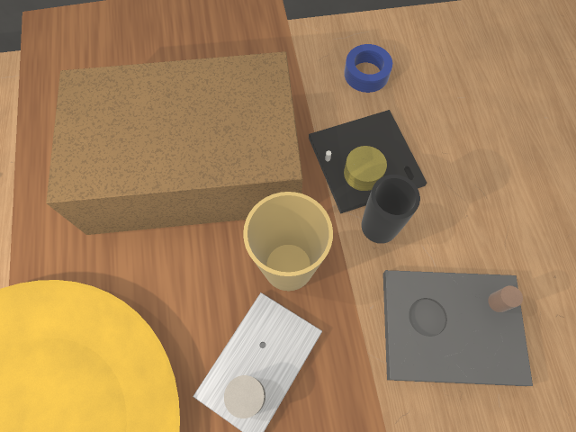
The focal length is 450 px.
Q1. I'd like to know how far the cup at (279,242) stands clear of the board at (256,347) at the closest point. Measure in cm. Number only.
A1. 1

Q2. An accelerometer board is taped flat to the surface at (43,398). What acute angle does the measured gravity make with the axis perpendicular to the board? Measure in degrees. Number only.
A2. 0

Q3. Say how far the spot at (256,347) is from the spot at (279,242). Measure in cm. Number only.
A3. 9

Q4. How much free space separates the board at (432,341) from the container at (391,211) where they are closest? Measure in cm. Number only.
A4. 3

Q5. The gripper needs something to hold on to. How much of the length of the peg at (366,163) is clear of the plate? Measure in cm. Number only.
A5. 2

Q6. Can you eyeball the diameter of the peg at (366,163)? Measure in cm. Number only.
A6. 4

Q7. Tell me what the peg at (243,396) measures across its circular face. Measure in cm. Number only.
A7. 3

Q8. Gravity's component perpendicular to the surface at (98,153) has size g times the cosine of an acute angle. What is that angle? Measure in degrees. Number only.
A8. 0

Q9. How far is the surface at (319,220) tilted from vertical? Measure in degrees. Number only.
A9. 6

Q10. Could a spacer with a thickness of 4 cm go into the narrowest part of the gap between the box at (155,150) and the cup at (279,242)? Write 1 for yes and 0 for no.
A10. 0

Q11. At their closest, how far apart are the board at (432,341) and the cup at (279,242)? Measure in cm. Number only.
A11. 6

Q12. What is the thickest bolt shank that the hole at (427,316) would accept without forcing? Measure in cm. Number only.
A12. 3

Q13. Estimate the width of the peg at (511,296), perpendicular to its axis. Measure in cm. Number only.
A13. 2

